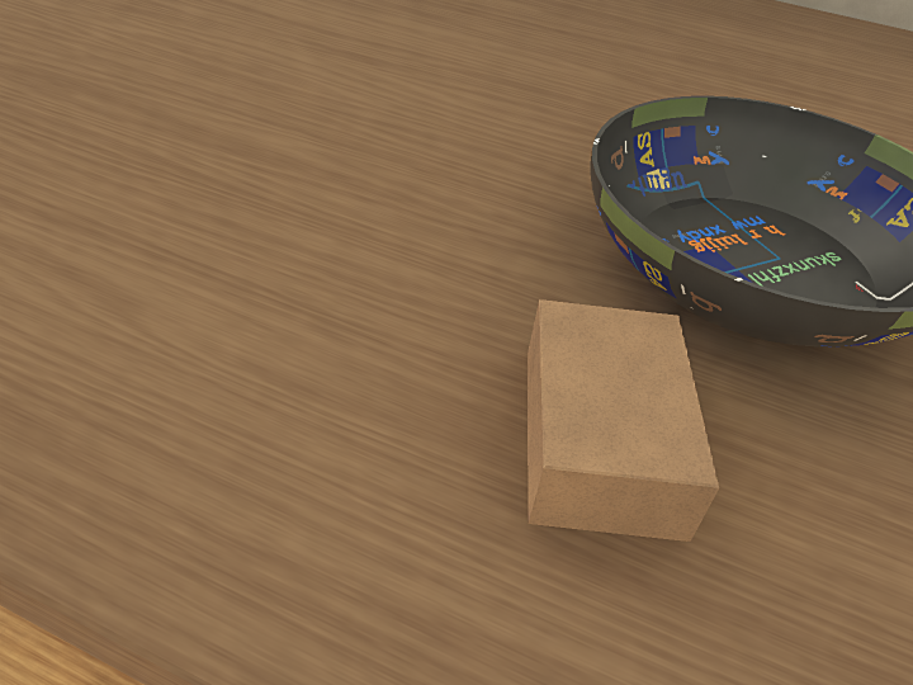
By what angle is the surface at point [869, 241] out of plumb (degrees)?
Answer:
50
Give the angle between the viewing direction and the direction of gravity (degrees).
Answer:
48
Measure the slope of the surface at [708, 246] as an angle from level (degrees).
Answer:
0
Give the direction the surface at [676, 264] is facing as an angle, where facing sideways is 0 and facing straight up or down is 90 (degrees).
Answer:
9
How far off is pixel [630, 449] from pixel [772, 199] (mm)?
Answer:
274
